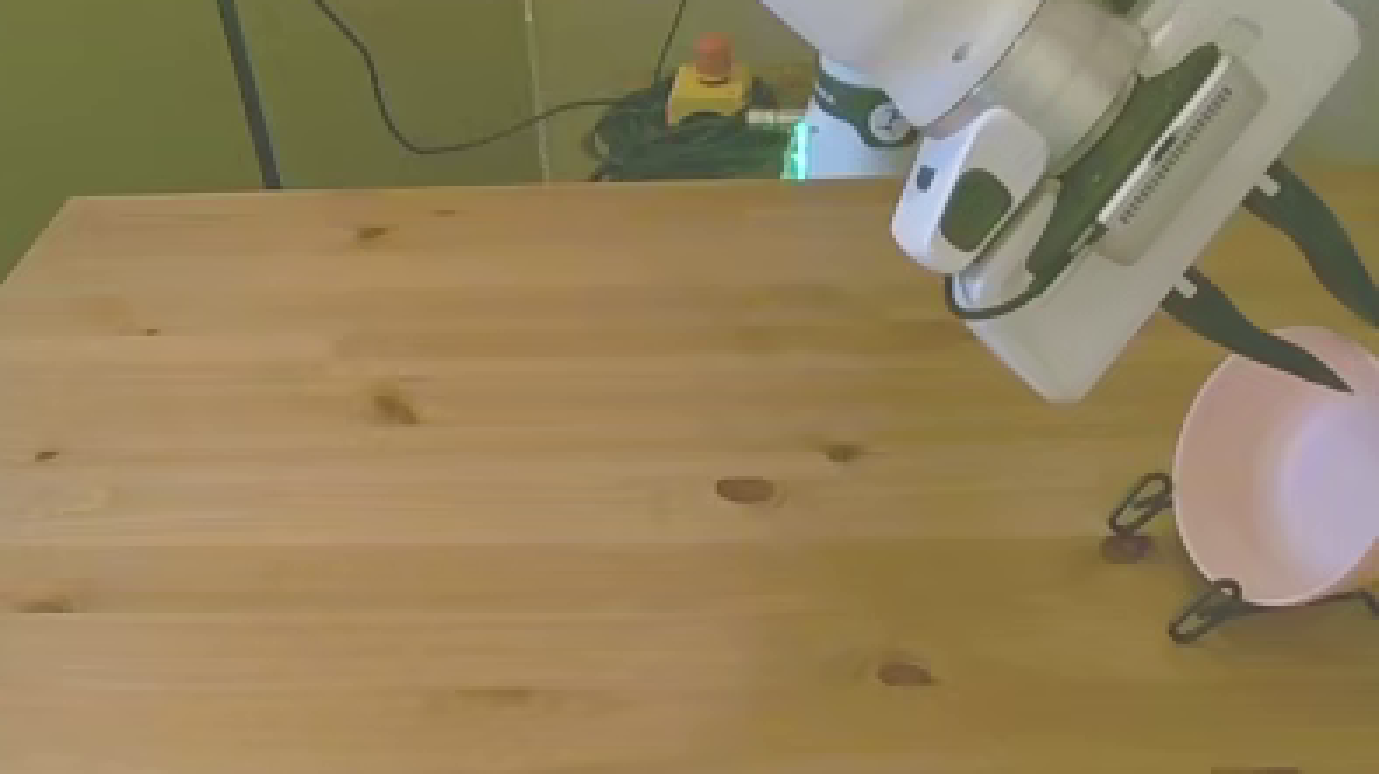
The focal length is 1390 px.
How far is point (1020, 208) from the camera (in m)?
0.546
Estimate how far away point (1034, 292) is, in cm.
57.1
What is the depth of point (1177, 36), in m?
0.554
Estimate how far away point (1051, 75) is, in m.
0.527
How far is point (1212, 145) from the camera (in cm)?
56.2
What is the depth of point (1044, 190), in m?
0.554
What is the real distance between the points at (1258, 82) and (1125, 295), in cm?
10.0
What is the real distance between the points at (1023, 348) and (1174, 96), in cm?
11.8
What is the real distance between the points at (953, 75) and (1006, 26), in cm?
2.6
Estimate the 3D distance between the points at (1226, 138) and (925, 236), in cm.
12.9
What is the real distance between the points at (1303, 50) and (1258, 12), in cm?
2.5
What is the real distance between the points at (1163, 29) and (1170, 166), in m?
0.055
